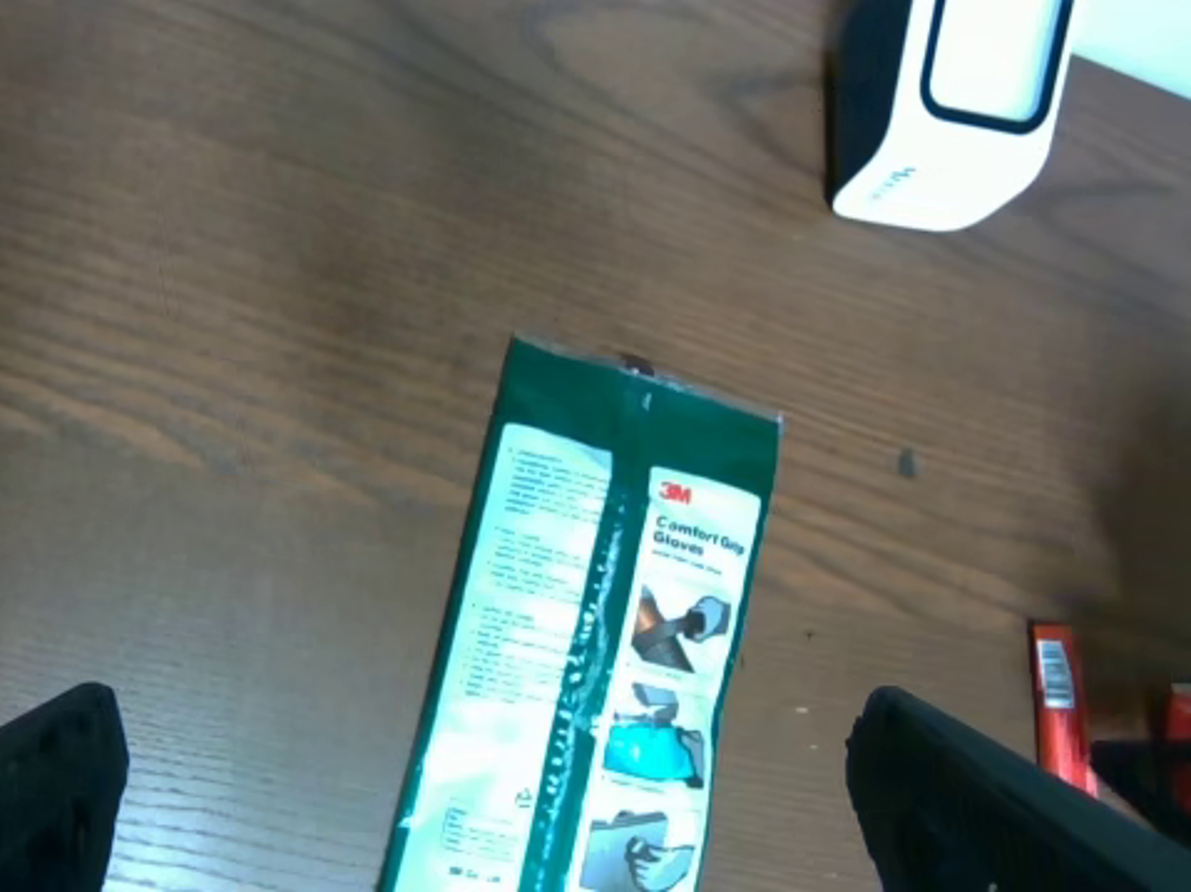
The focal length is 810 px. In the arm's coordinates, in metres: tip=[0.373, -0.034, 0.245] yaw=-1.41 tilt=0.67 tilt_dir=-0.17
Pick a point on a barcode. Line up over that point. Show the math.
Barcode: pixel (1053, 654)
Going straight down, the gripper lands at: (328, 623)
Error right in the image: about 0.366 m
Error up in the image: about -0.018 m
Image right, in the arm's axes = (cos(yaw), sin(yaw)) = (cos(-1.41), sin(-1.41)) = (0.160, -0.987)
Image up, in the arm's axes = (-sin(yaw), cos(yaw)) = (0.987, 0.160)
Move = error right * image right + error up * image up = 0.366 * (0.160, -0.987) + (-0.018) * (0.987, 0.160) = (0.041, -0.364) m
Goal = tip + move = (0.373, -0.034) + (0.041, -0.364) = (0.414, -0.398) m
Distance to move = sqrt(0.041^2 + (-0.364)^2) = 0.366 m
Already lined up (within 0.02 m)? 0.366 >= 0.02, so no
